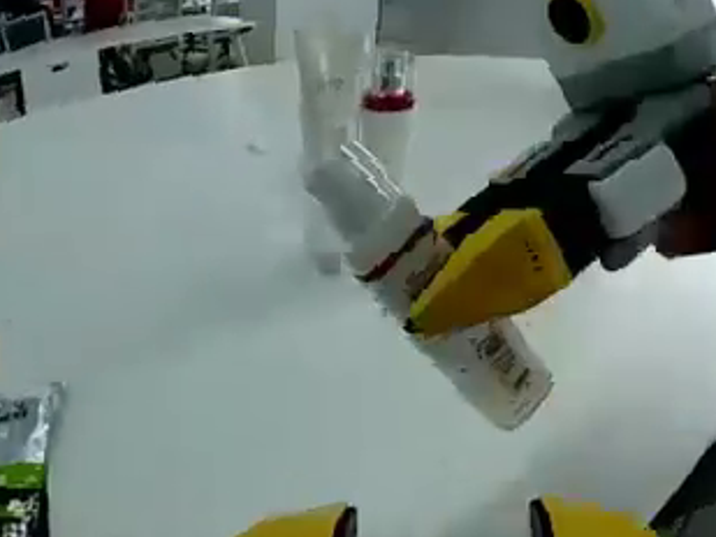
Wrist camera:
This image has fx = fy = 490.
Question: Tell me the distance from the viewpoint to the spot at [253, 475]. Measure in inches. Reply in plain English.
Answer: The distance between the lens and the spot at [253, 475] is 9.5 inches.

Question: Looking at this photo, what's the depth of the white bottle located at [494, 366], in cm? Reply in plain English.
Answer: Seen from the camera, the white bottle located at [494, 366] lies at a depth of 14.5 centimeters.

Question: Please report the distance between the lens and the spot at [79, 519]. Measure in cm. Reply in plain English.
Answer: In this image, the depth of the spot at [79, 519] is roughly 20.4 centimeters.

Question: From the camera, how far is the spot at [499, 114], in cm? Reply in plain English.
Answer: From the lens, the spot at [499, 114] is about 86.0 centimeters away.

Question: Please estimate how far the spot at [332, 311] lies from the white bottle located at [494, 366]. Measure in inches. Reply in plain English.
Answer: The distance separating the spot at [332, 311] and the white bottle located at [494, 366] is roughly 8.8 inches.

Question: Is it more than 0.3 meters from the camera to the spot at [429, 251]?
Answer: No.

